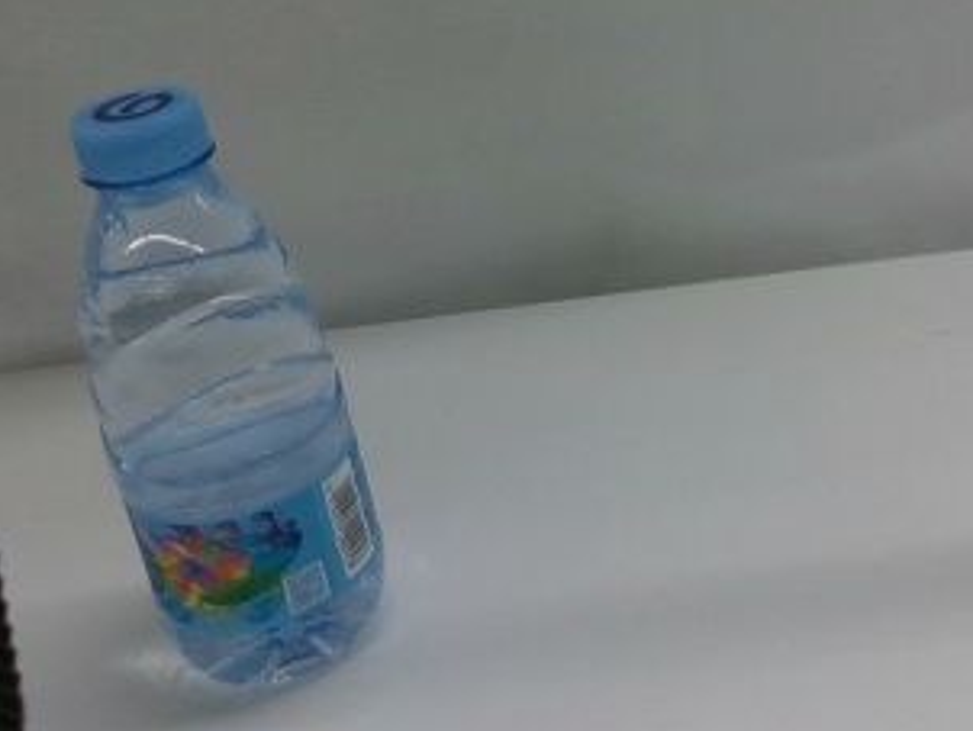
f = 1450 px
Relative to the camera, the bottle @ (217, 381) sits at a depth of 367 mm.
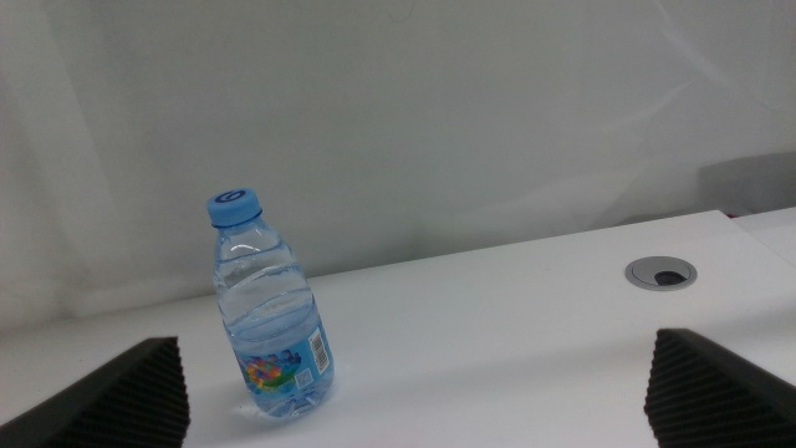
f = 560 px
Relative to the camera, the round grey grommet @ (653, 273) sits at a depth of 492 mm.
